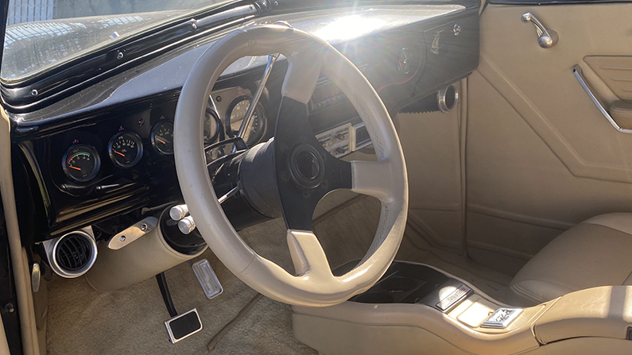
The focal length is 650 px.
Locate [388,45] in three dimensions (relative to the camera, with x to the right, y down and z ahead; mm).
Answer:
(219, -402, 2043)

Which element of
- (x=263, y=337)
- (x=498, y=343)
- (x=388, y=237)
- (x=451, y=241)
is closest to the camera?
(x=388, y=237)

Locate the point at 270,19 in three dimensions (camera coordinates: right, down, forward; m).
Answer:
(-0.15, -0.50, 2.10)

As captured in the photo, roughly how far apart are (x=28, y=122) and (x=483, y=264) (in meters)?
1.86

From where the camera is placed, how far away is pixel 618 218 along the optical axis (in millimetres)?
2127

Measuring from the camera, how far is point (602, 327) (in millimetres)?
1281

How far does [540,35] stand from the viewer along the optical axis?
2.28 m

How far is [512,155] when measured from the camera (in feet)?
8.10

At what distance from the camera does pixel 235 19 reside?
1971 mm

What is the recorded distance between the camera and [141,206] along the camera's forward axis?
155 centimetres

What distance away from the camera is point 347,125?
205 centimetres

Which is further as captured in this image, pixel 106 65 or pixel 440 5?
pixel 440 5

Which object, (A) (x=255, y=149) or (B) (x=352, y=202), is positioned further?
(B) (x=352, y=202)

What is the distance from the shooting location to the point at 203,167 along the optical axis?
42.0 inches

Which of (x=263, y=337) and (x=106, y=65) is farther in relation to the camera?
(x=263, y=337)

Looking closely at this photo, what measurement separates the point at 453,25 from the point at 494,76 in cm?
26

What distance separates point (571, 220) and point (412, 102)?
0.72 meters

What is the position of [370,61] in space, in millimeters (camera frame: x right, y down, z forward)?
(159, -345, 1986)

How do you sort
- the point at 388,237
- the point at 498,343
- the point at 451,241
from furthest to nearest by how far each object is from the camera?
1. the point at 451,241
2. the point at 498,343
3. the point at 388,237

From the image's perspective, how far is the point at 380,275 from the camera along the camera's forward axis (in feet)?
3.99

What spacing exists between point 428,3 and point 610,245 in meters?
1.03

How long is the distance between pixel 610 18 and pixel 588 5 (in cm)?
8

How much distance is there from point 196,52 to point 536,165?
136cm
